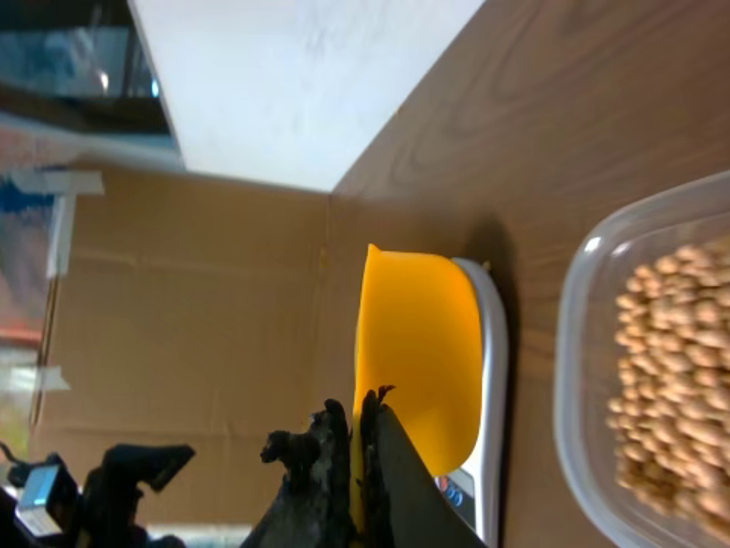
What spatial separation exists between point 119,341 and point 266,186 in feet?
1.624

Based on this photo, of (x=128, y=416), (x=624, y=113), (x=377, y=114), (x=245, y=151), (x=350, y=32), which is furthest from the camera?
(x=128, y=416)

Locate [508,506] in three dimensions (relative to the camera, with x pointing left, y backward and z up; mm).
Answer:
(-100, -350, -162)

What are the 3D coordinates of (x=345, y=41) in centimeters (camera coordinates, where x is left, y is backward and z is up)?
(2.3, -57.6, 27.2)

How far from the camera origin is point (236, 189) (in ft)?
3.858

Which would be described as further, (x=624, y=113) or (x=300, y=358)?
(x=300, y=358)

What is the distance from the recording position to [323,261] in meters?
1.198

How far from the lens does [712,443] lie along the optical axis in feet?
0.517

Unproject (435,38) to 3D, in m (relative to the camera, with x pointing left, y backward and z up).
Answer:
(-0.078, -0.551, 0.262)

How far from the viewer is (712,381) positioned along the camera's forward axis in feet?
0.528

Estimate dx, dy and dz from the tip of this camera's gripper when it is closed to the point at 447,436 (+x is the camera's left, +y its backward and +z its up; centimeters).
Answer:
(-2.5, -2.6, -0.5)

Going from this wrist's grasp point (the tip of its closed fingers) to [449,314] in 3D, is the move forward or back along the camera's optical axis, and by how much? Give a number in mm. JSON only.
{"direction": "forward", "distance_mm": 32}

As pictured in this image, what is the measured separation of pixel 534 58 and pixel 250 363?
37.13 inches

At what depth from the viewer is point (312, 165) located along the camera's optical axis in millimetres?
1032

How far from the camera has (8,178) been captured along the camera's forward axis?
3.463 feet

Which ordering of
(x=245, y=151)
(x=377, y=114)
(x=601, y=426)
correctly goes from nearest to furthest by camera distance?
(x=601, y=426) < (x=377, y=114) < (x=245, y=151)

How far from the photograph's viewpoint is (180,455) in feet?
1.567

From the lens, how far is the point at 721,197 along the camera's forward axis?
14.8 cm

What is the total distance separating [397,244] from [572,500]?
0.412 m

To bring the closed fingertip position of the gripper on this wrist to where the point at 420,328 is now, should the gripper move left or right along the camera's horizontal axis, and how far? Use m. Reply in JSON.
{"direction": "right", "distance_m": 0.018}

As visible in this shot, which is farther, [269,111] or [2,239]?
[2,239]

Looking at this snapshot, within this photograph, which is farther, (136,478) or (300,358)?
(300,358)

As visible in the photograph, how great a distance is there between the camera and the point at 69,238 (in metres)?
1.074

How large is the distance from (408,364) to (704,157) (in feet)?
0.661

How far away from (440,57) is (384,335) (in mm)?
546

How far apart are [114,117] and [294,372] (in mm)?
725

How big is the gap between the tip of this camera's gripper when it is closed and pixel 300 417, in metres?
1.130
